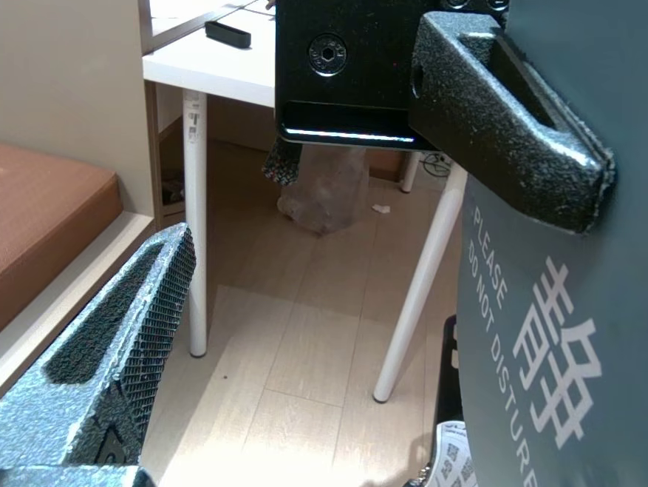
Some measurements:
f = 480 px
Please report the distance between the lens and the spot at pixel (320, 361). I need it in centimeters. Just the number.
123.6
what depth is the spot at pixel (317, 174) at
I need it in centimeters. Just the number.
158.2
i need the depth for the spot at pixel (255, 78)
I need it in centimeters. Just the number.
74.2
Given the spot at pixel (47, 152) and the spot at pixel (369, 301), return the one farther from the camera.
spot at pixel (369, 301)
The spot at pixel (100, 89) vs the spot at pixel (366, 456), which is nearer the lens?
spot at pixel (100, 89)
